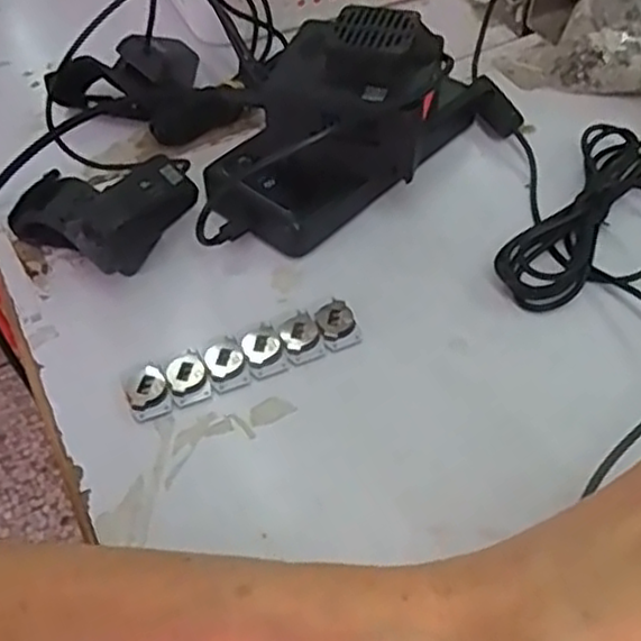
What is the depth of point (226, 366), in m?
0.340
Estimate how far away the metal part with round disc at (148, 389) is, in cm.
33.3
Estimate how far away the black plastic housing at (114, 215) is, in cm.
39.0
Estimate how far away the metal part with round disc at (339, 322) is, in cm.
35.2
